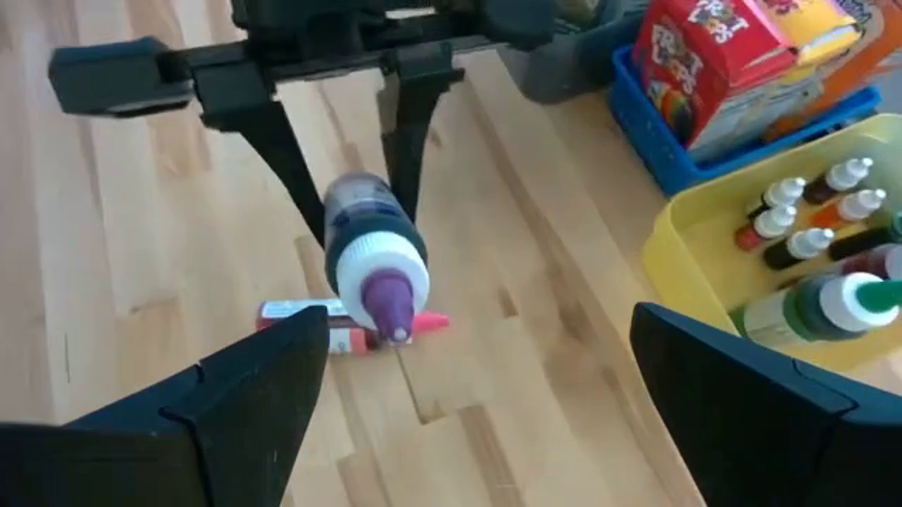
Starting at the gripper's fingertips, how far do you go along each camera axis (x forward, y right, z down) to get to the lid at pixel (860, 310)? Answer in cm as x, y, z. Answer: (11.1, 19.0, 0.9)
